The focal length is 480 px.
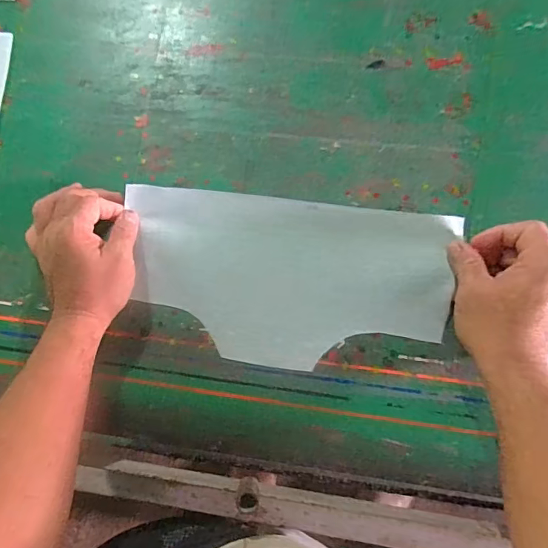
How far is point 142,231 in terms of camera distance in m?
0.487

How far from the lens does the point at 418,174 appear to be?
1.767 ft

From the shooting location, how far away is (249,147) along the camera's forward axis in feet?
1.762

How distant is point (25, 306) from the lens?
1.575 ft

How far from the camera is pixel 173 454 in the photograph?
451 mm

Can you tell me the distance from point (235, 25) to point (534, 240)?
380 millimetres

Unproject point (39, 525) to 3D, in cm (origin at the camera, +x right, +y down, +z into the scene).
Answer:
(-17.3, 18.6, 30.9)

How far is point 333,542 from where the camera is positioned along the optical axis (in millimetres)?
717

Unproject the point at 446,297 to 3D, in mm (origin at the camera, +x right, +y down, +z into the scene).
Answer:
(161, 27, 494)

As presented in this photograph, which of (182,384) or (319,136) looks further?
(319,136)

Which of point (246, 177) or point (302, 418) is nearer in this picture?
point (302, 418)

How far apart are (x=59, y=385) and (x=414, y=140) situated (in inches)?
16.82

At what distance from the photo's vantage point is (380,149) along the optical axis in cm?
54.3

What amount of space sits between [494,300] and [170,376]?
300 mm

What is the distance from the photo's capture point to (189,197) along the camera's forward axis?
48.5 cm

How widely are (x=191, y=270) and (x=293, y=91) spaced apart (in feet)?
0.733

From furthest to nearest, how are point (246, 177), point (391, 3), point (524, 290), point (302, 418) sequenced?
1. point (391, 3)
2. point (246, 177)
3. point (302, 418)
4. point (524, 290)

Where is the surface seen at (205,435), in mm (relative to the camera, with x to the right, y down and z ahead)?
(-70, 164, 460)

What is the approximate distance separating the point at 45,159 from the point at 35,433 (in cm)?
32.1

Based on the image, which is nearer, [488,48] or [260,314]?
[260,314]

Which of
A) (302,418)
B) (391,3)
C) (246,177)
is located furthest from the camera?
(391,3)

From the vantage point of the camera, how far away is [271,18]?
57.6 centimetres

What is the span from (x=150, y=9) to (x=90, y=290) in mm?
348
